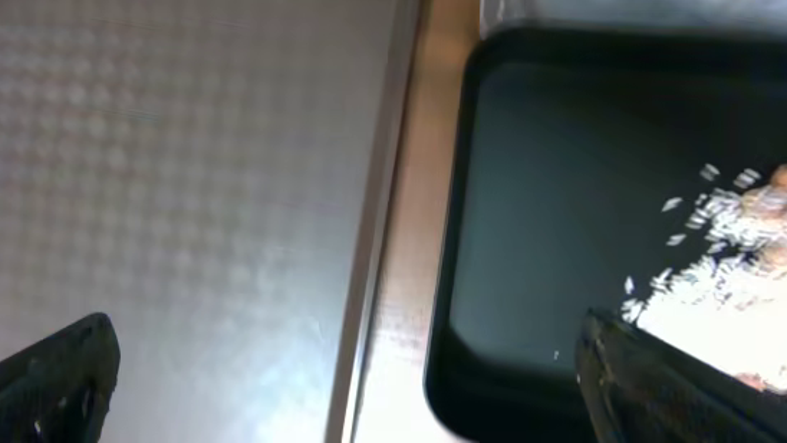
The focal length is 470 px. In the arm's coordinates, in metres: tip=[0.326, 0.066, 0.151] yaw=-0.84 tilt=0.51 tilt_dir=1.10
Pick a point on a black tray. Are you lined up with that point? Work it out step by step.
Black tray: at (602, 112)
Spot straight below the gripper: (397, 260)
Offset right in the image: about 0.102 m
Offset up in the image: about 0.076 m
Image right, in the arm's axes = (cos(yaw), sin(yaw)) = (cos(-0.84), sin(-0.84)) = (0.667, -0.745)
Image up, in the arm's axes = (-sin(yaw), cos(yaw)) = (0.745, 0.667)
Move = offset right * image right + offset up * image up = 0.102 * (0.667, -0.745) + 0.076 * (0.745, 0.667) = (0.125, -0.025) m
New position = tip + move = (0.326, 0.066) + (0.125, -0.025) = (0.451, 0.041) m
Distance to move = sqrt(0.125^2 + (-0.025)^2) = 0.127 m
Lined up (within 0.02 m)? 0.127 >= 0.02, so no
